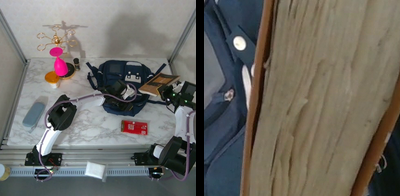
### For my depth test, please say which of the surface at (235, 141) and the book at (343, 87) is the farther object.
surface at (235, 141)

### Is it the surface at (213, 141) or the surface at (326, 31) that's farther from the camera?
surface at (213, 141)

### How far off is the surface at (287, 59) from whoever took this picture? Measure in inches. Number only.
2.1

### Say which is nearer to the lens: the surface at (211, 12) or the surface at (341, 171).
surface at (341, 171)

### Tell me the distance from the viewpoint to the surface at (375, 99). Measure in inches. Number only.
2.2

